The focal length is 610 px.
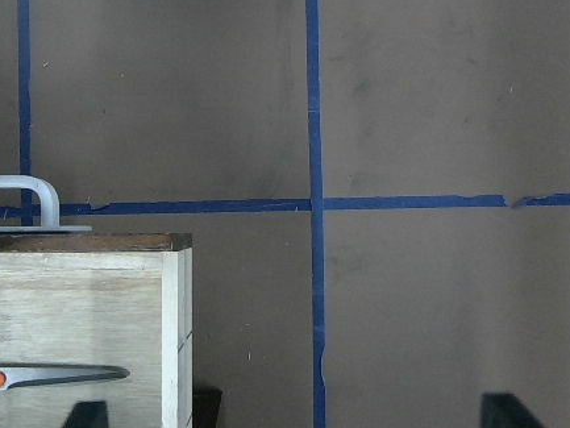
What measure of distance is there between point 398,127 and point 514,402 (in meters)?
0.386

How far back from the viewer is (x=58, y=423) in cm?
38.5

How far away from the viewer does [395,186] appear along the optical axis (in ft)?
1.681

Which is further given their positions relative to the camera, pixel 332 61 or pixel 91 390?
pixel 332 61

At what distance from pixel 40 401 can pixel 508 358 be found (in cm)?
36.6

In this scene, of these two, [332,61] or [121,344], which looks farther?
[332,61]

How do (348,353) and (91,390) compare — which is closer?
(91,390)

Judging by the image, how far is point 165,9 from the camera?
0.499 meters

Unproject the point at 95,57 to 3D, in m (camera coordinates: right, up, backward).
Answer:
(-0.159, 0.132, -0.499)

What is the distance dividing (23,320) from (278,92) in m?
0.264

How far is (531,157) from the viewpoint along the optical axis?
1.688ft

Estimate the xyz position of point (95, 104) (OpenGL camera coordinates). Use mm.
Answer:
(-159, 92, -502)

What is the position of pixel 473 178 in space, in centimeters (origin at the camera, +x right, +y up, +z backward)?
(15.4, 3.0, -51.4)

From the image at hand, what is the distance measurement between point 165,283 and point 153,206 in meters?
0.178

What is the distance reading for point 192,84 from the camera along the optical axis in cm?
50.3

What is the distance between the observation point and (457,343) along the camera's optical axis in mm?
520

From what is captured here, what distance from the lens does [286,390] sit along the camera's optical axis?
51.8cm

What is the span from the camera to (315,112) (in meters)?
0.507

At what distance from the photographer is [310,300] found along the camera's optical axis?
0.515 meters

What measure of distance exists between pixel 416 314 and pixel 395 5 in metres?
0.255

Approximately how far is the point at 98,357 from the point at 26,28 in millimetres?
288
